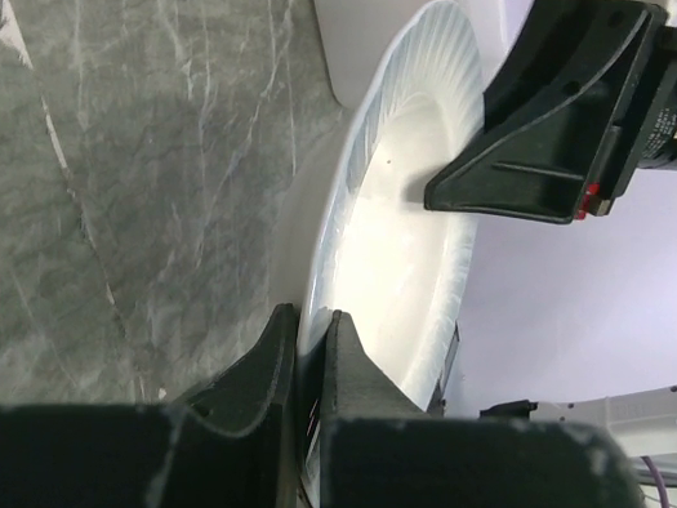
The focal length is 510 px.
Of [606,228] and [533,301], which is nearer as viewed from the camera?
[606,228]

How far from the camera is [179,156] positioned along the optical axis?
0.261 meters

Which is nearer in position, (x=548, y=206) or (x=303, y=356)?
(x=303, y=356)

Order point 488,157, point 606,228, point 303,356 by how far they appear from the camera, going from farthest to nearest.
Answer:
1. point 606,228
2. point 488,157
3. point 303,356

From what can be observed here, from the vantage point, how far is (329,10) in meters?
0.413

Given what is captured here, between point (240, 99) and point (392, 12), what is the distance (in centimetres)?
15.1

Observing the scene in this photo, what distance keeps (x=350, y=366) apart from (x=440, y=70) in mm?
125

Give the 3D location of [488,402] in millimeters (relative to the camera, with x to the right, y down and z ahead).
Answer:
(278, 277, 930)

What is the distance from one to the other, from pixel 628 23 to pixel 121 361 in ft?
0.849

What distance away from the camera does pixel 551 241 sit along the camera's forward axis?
77.6 centimetres

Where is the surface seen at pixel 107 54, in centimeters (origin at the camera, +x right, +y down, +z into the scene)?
(-10.1, -8.8, 22.1)

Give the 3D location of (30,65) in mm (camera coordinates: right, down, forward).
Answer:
(-115, -70, 187)

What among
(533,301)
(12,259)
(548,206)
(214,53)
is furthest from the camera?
(533,301)

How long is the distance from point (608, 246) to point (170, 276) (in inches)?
27.53

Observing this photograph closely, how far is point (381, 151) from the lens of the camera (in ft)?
0.655

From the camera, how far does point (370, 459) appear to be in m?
0.032

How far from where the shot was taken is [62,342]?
193mm

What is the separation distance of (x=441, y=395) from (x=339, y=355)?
0.752 m

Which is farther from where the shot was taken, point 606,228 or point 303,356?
point 606,228

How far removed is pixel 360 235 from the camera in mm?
209

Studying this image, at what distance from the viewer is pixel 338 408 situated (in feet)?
0.251

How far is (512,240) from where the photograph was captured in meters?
0.796

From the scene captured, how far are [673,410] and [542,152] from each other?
376 mm
